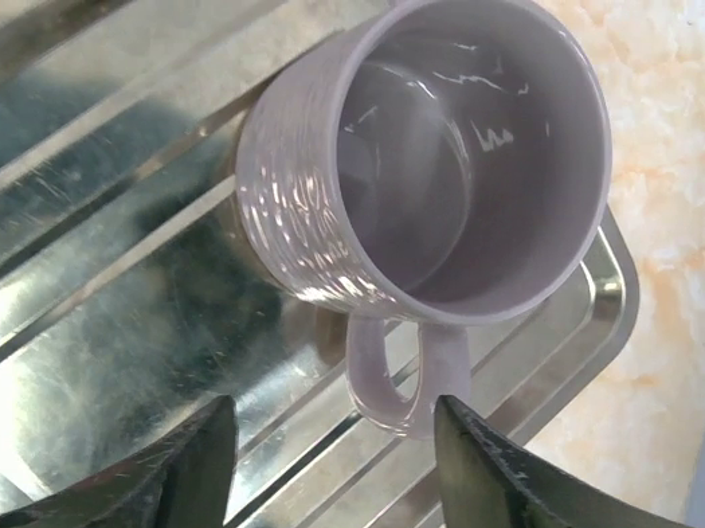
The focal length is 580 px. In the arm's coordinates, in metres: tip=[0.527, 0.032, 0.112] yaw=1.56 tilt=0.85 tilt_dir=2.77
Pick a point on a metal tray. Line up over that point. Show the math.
Metal tray: at (28, 301)
Where the gripper would land: (256, 358)
Gap right in the image ≈ -0.079 m
Gap up in the image ≈ 0.023 m
Image right, in the arm's axes = (cos(yaw), sin(yaw)) = (cos(1.56), sin(1.56)) = (0.011, 1.000)
Image up, in the arm's axes = (-sin(yaw), cos(yaw)) = (-1.000, 0.011)
Move = gap right · image right + gap up · image up = -0.079 · (0.011, 1.000) + 0.023 · (-1.000, 0.011) = (-0.024, -0.079) m
Target = tip + move = (0.527, 0.032) + (-0.024, -0.079) = (0.503, -0.047) m
Distance to move = √((-0.024)² + (-0.079)²) = 0.083 m
Lined up to begin with (within 0.02 m)? 0.083 ≥ 0.02, so no
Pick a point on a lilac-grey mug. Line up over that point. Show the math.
Lilac-grey mug: at (423, 153)
Where the gripper would land: (256, 358)
Gap right in the image ≈ 0.069 m
Gap up in the image ≈ 0.084 m
Image right, in the arm's axes = (cos(yaw), sin(yaw)) = (cos(1.56), sin(1.56)) = (0.011, 1.000)
Image up, in the arm's axes = (-sin(yaw), cos(yaw)) = (-1.000, 0.011)
Move = gap right · image right + gap up · image up = 0.069 · (0.011, 1.000) + 0.084 · (-1.000, 0.011) = (-0.083, 0.070) m
Target = tip + move = (0.527, 0.032) + (-0.083, 0.070) = (0.444, 0.102) m
Distance to move = √((-0.083)² + 0.070²) = 0.109 m
Lined up to begin with (within 0.02 m)? 0.109 ≥ 0.02, so no
